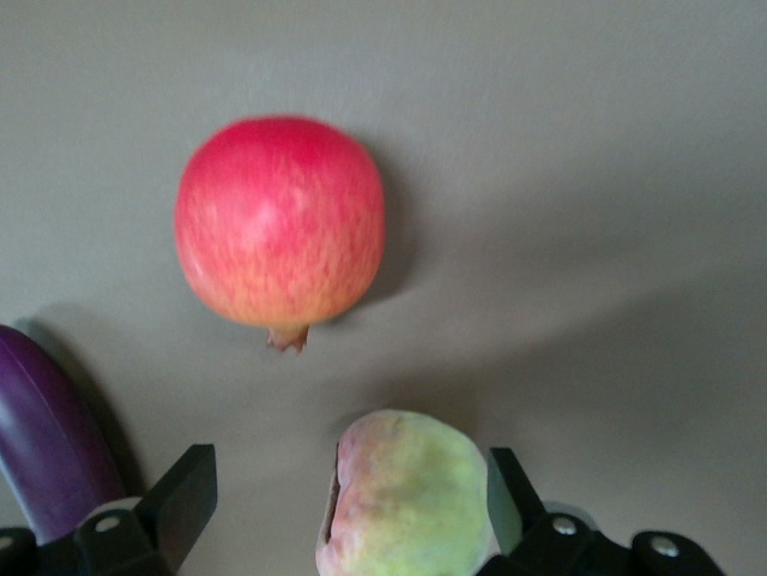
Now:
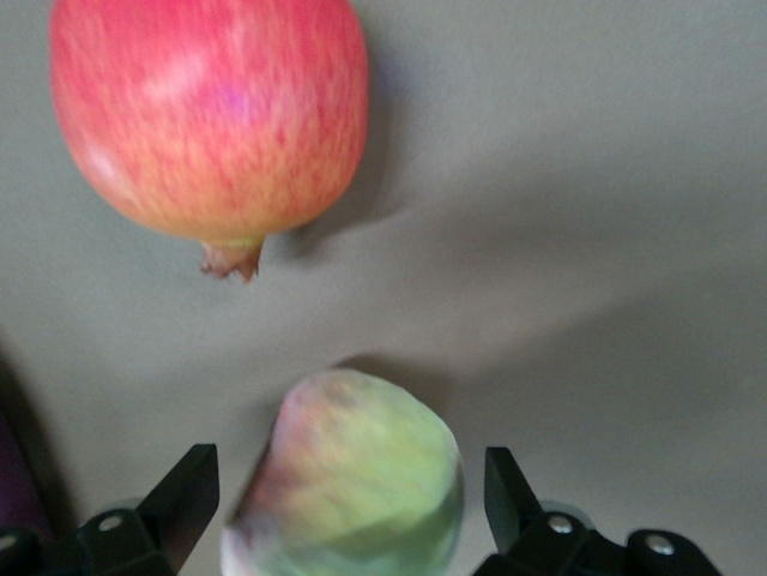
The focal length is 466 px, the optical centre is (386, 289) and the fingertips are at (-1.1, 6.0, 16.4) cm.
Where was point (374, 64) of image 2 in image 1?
[389, 179]
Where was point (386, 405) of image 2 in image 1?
[419, 431]
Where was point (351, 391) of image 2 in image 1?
[391, 427]
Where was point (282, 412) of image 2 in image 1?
[342, 451]
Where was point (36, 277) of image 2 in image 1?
[135, 340]
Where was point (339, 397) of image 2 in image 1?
[383, 433]
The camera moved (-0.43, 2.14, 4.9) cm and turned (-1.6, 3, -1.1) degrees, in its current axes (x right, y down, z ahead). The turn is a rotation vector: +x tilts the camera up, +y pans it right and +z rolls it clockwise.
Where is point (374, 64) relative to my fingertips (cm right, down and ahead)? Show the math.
In image 1: (389, 179)
Lens distortion: small
Corrected for the turn = (389, 179) rotated by (1.6, -3, 1.1) degrees = (367, 165)
Parallax in y = 165 - 64 = 101 px
Pixels from centre = 165 - 289 = -124 px
Depth = (focal length * move down - pixels from centre * move ahead) / parallax = (466 * 2.14 - (-124) * 4.9) / 101 = (997.24 - (-607.6)) / 101 = 1604.84 / 101 = 15.9 cm
Right of the camera = (x - centre x) * depth / focal length = (374 - 386) * 15.9 / 466 = -0.4 cm
Down from the camera = (y - centre y) * depth / focal length = (64 - 289) * 15.9 / 466 = -7.7 cm
From the fingertips = (right, down, depth) - fingertips = (-0.4, -7.7, 15.9) - (-1.1, 6.0, 16.4) = (0.7, -13.7, -0.5) cm
Would closing now pinch that exact spot? no
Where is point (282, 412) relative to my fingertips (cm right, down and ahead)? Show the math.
In image 1: (342, 451)
Lens distortion: too large to triangulate
Depth by eye ~ 15.6 cm
Right of the camera = (x - centre x) * depth / focal length = (282 - 386) * 15.6 / 466 = -3.5 cm
Down from the camera = (y - centre y) * depth / focal length = (412 - 289) * 15.6 / 466 = 4.1 cm
From the fingertips = (right, down, depth) - fingertips = (-3.5, 4.1, 15.6) - (-1.1, 6.0, 16.4) = (-2.4, -1.9, -0.8) cm
Would closing now pinch that exact spot? no
